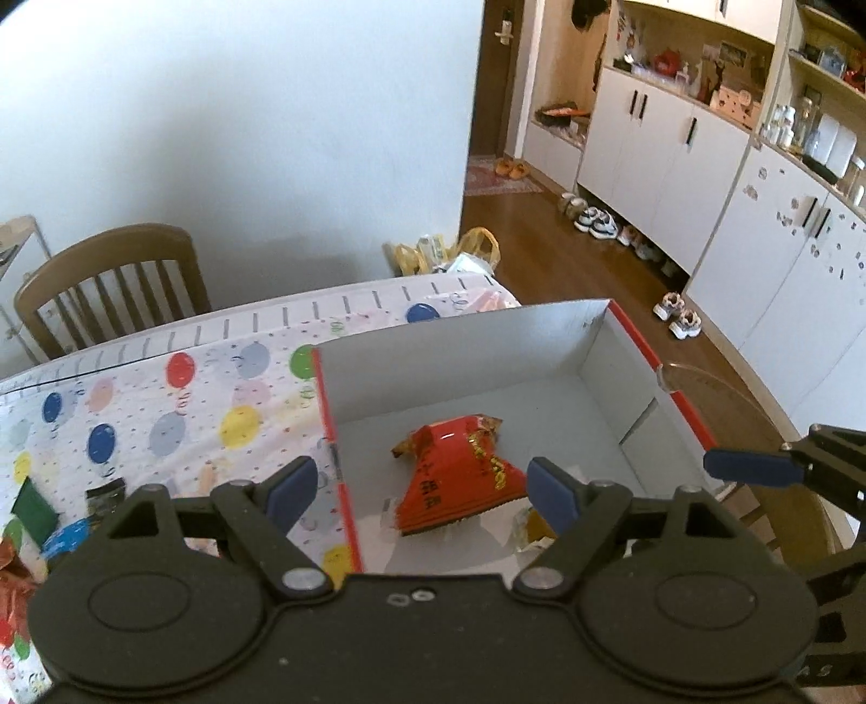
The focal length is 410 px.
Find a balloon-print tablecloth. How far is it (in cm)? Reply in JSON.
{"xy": [162, 411], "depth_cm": 36.6}
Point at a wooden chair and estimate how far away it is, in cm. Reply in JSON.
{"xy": [109, 282], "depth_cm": 63.0}
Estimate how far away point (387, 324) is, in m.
0.46
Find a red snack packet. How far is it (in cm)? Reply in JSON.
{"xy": [460, 477], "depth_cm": 28.9}
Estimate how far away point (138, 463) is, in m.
0.32
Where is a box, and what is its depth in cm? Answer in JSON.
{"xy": [469, 397], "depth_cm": 40.1}
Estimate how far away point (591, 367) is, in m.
0.40
